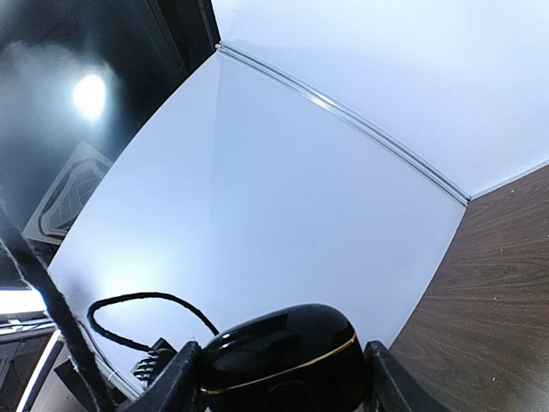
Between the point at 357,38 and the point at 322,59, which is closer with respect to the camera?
the point at 357,38

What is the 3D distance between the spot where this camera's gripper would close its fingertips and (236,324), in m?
0.662

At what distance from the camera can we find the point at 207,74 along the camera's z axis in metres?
0.878

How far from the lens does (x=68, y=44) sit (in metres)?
1.391

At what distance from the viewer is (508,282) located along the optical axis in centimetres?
36.4

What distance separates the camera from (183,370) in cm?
7.0

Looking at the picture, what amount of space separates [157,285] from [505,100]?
0.916 m

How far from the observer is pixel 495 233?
1.600 ft

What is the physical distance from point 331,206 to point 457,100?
416mm

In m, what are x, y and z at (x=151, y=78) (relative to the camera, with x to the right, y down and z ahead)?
(-1.066, -1.052, 2.129)

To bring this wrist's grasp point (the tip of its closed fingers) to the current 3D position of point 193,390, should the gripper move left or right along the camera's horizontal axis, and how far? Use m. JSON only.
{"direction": "left", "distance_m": 0.024}

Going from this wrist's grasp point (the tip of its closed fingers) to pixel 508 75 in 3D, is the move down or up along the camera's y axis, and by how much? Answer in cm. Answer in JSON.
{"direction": "up", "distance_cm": 28.1}

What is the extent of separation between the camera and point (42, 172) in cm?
165.0

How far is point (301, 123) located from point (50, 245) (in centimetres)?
230.2

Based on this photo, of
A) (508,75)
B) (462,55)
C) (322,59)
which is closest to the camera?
(508,75)

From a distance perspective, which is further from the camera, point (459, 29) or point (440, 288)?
point (440, 288)

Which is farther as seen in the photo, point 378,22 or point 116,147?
point 116,147

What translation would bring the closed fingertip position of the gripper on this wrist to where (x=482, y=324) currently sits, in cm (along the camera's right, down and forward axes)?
(33.1, 14.1, 27.4)

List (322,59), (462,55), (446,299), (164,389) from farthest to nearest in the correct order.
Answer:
(322,59), (446,299), (462,55), (164,389)

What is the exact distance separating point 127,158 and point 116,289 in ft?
1.297

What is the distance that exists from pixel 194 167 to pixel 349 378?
0.780m

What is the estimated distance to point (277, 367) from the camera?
79mm

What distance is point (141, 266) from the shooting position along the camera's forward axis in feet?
2.399

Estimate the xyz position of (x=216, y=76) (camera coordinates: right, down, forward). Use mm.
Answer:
(-202, -415, 875)

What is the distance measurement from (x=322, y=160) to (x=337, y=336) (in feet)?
2.427

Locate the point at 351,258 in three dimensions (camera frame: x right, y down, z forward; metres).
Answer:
(0.188, 0.142, 0.732)

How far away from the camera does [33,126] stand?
4.757 ft
